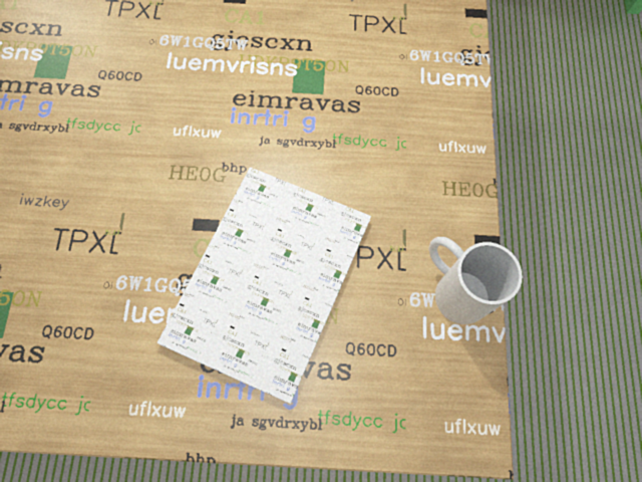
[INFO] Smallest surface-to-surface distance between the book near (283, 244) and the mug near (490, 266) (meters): 0.08
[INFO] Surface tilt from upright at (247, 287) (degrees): 90
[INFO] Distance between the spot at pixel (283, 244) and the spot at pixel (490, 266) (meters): 0.25
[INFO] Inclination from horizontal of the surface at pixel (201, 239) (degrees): 0
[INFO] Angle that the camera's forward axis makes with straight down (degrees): 19
